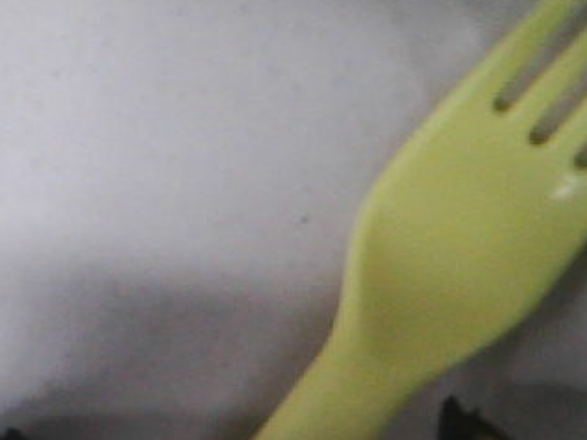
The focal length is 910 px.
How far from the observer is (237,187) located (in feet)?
0.41

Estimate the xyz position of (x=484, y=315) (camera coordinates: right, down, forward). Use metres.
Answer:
(0.024, 0.012, 0.118)

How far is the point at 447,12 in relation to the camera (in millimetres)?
122

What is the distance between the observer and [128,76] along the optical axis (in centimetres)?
12.0

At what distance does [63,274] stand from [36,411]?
0.066 feet

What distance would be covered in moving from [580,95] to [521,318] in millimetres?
30

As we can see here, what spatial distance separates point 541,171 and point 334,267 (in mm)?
29

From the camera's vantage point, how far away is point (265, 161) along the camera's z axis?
0.12m

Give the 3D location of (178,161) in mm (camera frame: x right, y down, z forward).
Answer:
(-16, -8, 123)

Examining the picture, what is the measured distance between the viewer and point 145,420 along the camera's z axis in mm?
126

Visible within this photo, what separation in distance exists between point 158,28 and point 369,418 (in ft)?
0.19

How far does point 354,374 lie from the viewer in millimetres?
118

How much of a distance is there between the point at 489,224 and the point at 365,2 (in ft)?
0.11

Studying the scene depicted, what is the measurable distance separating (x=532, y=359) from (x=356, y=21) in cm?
5.1

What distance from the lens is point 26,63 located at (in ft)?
0.39

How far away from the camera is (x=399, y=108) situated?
0.405 ft

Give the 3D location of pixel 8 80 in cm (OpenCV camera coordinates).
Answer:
(-3.8, -1.9, 11.9)

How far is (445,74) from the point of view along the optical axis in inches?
4.84
